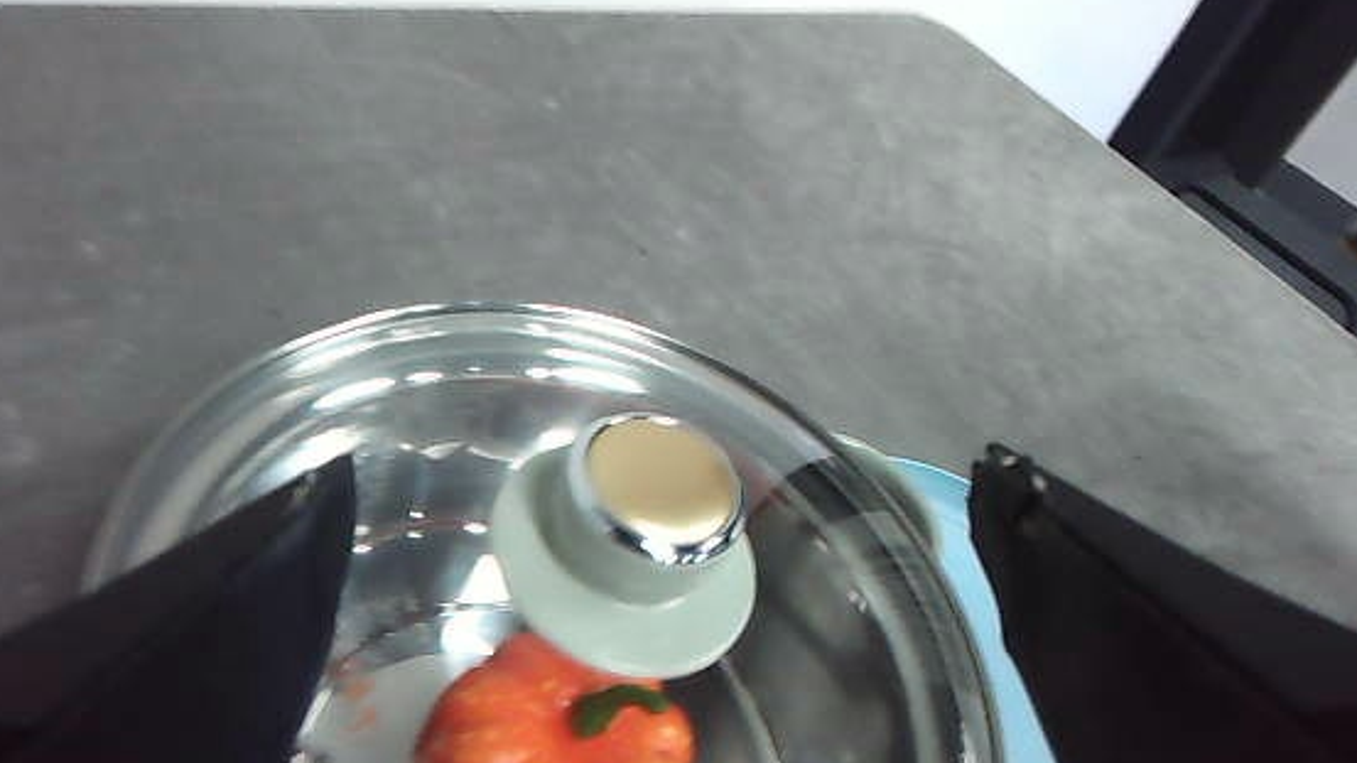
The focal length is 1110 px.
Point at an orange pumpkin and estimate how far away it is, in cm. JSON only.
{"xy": [548, 761], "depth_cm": 29.9}
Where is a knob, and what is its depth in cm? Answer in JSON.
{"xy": [651, 518], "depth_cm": 26.2}
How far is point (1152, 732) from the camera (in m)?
0.095
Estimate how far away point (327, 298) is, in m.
0.559
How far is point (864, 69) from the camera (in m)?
1.037
